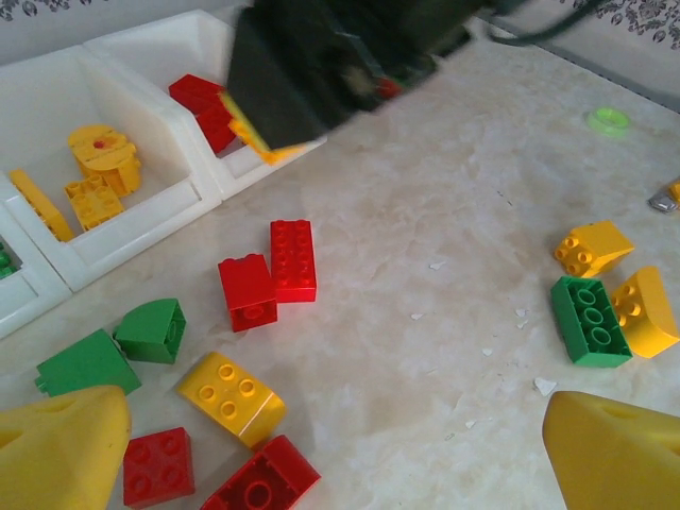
1. If the camera panned right, would the yellow brick at column 596, row 247's distance from the centre of the view grow?
No
2. Moving your eyes upward from the bottom of the picture, which do you hit first: the yellow brick at column 596, row 247 or the green block at column 591, row 332?
The green block
3. Which way should a virtual pan shift the view, right or left, so that the yellow lego at column 220, row 388 drifts toward the centre?
Left
4. Suppose the camera faces due south. Is the yellow brick at column 596, row 247 on the west or east side of the green brick at column 150, row 334?
West
5. If paper is unrolled rightward across the image from beyond both, which of the green block at column 591, row 332 or the yellow lego at column 220, row 388 vanishes under it first?
The yellow lego
